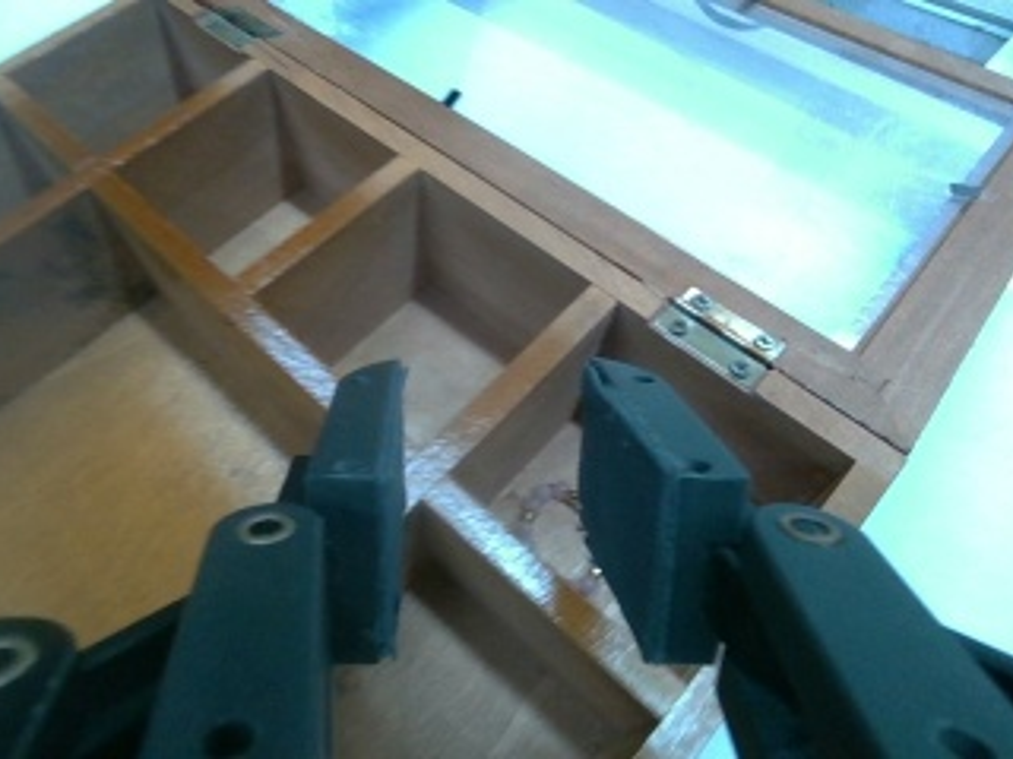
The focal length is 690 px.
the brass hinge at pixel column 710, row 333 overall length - 2.4cm
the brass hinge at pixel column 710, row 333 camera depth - 14.8cm
